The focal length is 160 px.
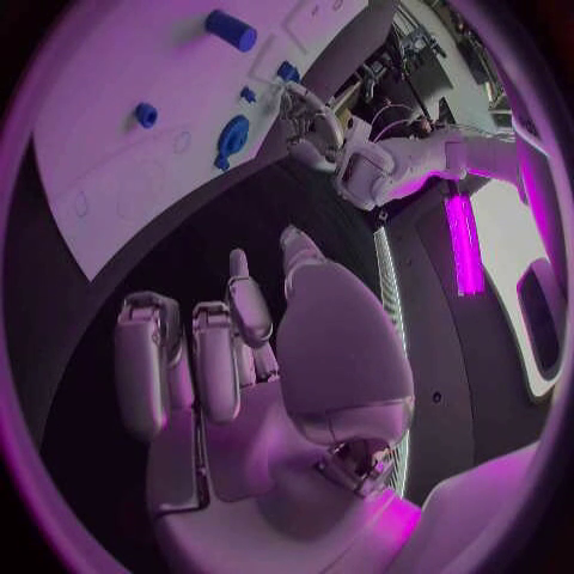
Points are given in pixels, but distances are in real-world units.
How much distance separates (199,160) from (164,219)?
10.3cm

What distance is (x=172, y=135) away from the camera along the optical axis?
0.380 feet

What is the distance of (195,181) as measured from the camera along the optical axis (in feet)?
0.712

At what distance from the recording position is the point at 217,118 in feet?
0.510

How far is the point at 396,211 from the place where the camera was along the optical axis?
2053 millimetres

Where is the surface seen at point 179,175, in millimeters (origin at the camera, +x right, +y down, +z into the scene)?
(-138, -120, 173)

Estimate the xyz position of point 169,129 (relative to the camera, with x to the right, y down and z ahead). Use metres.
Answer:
(-0.111, -0.123, 0.106)

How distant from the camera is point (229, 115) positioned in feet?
0.551

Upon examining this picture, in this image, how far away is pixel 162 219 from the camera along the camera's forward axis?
0.218 m

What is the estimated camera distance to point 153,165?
0.119 m

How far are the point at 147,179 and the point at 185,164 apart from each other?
62 mm

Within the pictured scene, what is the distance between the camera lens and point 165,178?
151mm

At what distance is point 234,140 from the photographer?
204mm

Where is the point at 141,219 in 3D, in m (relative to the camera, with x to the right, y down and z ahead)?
(-0.177, -0.067, 0.151)
